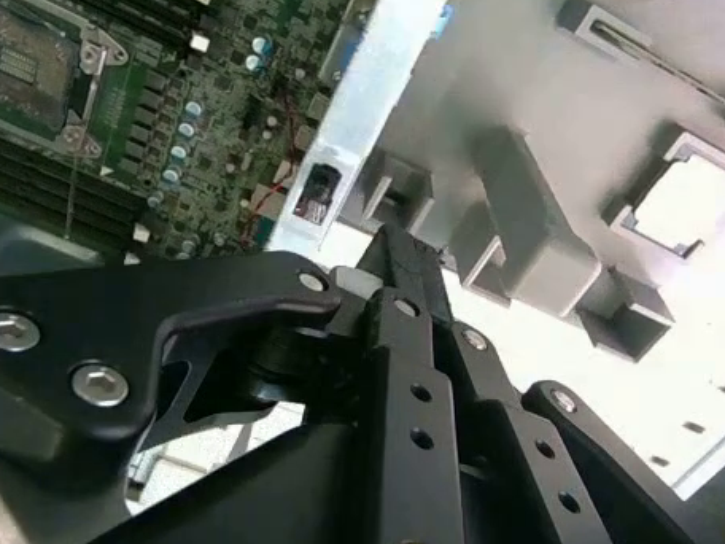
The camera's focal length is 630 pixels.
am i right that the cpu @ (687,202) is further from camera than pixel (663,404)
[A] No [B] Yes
A

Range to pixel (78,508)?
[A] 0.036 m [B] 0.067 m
B

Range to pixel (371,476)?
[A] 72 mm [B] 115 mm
A

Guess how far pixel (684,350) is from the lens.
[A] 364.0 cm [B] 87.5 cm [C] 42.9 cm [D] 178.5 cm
C

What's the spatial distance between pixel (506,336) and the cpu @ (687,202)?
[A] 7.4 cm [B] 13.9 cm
B

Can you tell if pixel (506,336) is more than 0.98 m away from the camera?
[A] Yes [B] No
B

